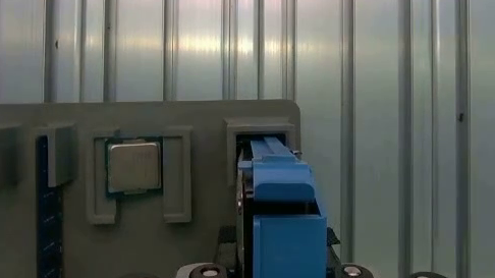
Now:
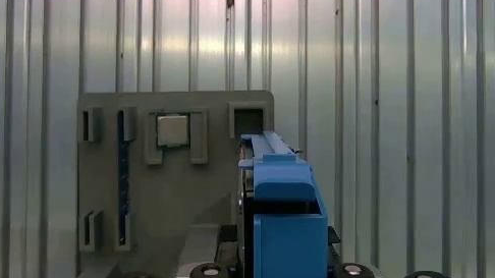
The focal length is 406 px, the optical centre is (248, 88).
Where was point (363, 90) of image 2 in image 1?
[442, 99]
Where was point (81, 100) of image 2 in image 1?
out of view
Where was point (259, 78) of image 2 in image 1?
[276, 82]
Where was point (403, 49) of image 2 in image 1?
out of view
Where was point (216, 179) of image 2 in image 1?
[206, 248]
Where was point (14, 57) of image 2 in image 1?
out of view
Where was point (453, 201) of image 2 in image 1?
out of view
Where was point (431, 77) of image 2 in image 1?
out of view
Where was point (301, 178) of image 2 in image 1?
on the gripper
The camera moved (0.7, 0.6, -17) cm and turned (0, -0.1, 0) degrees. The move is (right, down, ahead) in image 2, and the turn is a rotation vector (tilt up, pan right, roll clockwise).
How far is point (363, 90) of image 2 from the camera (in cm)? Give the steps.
Match in image 1: (442, 99)
Lens distortion: small
Without the rotation = (442, 99) rotated by (0, 0.1, 0) degrees = (443, 99)
Parallax in x = 443 - 363 = 80 px
Pixels from centre = 443 - 248 = 195 px
Depth = (focal length · move right - pixels from centre · move ahead) / parallax = (406 · 0.7 - 195 · (-17)) / 80 = (284.2 - (-3315)) / 80 = 3599.2 / 80 = 45.0 cm
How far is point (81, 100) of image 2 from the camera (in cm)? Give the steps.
Match in image 1: out of view, so can't triangulate
Depth ≈ 42.9 cm
